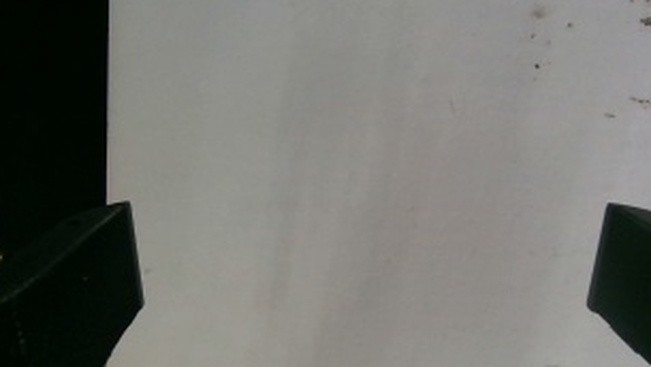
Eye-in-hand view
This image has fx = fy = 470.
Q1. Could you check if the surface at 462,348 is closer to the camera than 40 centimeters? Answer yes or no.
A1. yes

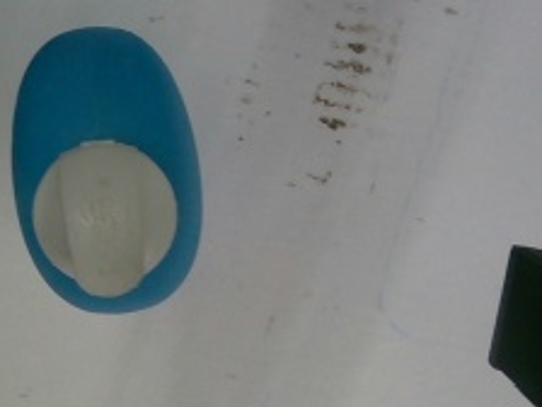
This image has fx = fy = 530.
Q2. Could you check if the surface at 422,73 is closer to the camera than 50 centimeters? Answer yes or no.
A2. yes

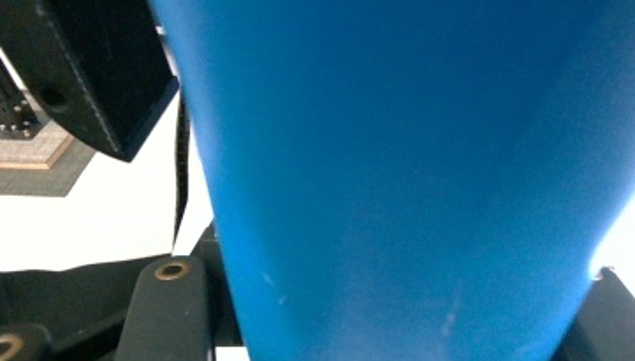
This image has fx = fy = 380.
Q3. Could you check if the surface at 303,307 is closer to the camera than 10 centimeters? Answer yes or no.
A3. yes

